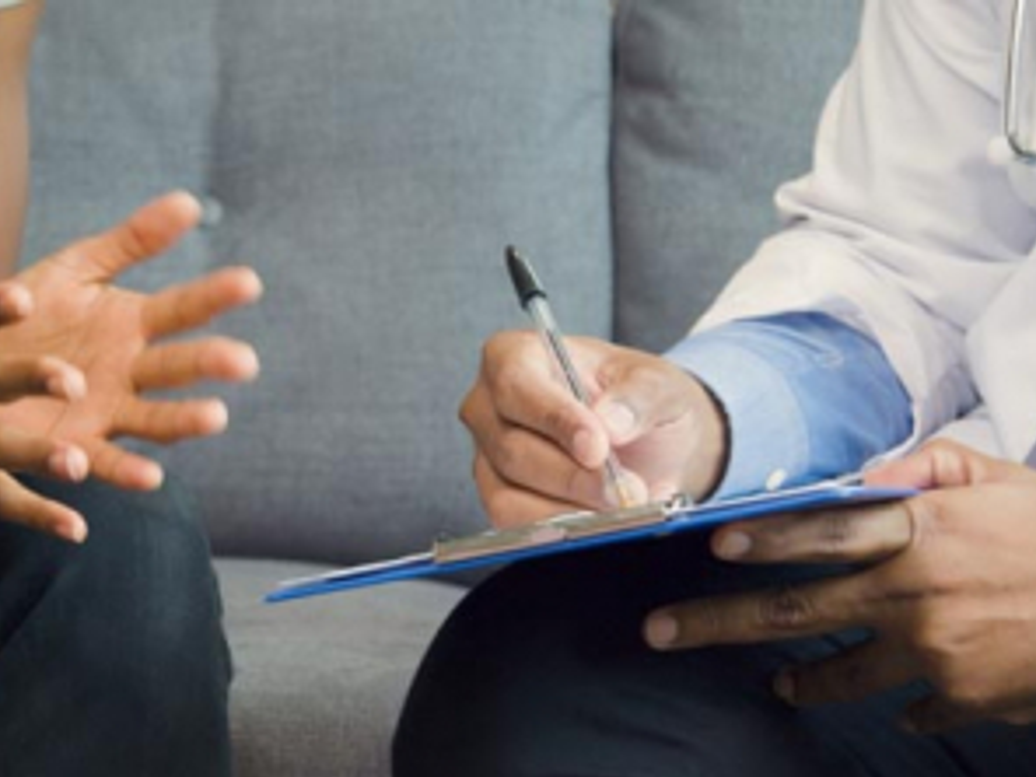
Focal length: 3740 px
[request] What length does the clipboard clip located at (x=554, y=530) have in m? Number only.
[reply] 0.11
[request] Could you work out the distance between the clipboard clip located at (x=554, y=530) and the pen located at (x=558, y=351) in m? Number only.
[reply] 0.19
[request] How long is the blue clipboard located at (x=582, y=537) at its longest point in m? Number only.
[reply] 0.27
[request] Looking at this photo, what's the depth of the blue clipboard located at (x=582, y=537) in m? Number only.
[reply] 1.58
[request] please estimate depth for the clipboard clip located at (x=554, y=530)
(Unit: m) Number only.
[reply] 1.59
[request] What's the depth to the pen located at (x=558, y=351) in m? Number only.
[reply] 1.76
